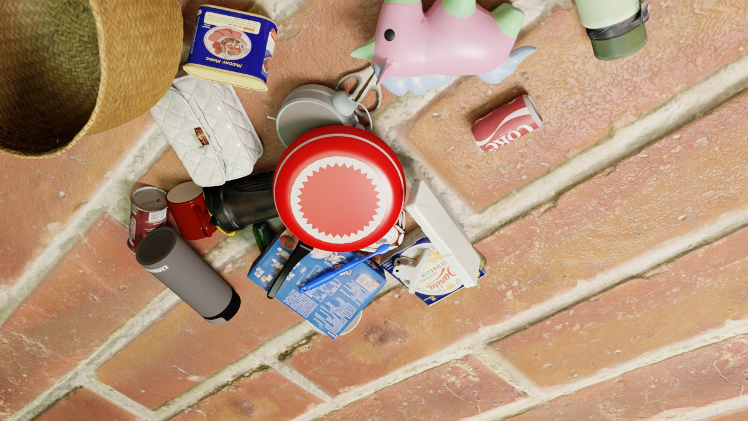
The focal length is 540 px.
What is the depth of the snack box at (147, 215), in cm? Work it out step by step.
Edges: (140, 187), (135, 252)
Real size ~ 12.2 cm
Apparent size = sqrt((140 - 135)**2 + (252 - 187)**2) = 65 px
Distance from the camera = focal length * real size / apparent size = 540 * 12.2 / 65 = 101.4 cm
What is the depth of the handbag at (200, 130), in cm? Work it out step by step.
Edges: (181, 76), (235, 179)
Real size ~ 18.7 cm
Apparent size = sqrt((235 - 181)**2 + (179 - 76)**2) = 116 px
Distance from the camera = focal length * real size / apparent size = 540 * 18.7 / 116 = 87.1 cm
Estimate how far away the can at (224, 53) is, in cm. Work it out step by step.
Edges: (192, 38), (272, 56)
Real size ~ 11.6 cm
Apparent size = sqrt((272 - 192)**2 + (56 - 38)**2) = 82 px
Distance from the camera = focal length * real size / apparent size = 540 * 11.6 / 82 = 76.4 cm
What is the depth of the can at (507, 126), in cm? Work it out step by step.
Edges: (474, 141), (536, 107)
Real size ~ 10.6 cm
Apparent size = sqrt((536 - 474)**2 + (141 - 107)**2) = 71 px
Distance from the camera = focal length * real size / apparent size = 540 * 10.6 / 71 = 80.6 cm
